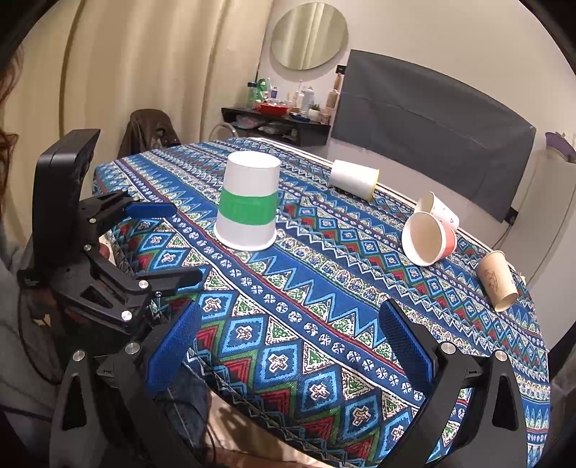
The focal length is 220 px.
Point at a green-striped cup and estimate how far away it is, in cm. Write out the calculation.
Location: (244, 225)
Edge pixels: (243, 250), (249, 151)
Span in pixels = sqrt((249 - 243)**2 + (250 - 151)**2) = 99 px
Physical span ~ 10.4 cm
Depth = focal length * physical span / span in pixels = 220 * 10.4 / 99 = 23.1 cm
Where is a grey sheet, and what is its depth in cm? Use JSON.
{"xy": [403, 111], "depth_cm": 90.8}
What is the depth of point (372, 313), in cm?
19.4
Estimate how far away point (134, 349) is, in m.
0.061
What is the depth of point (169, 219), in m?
0.252
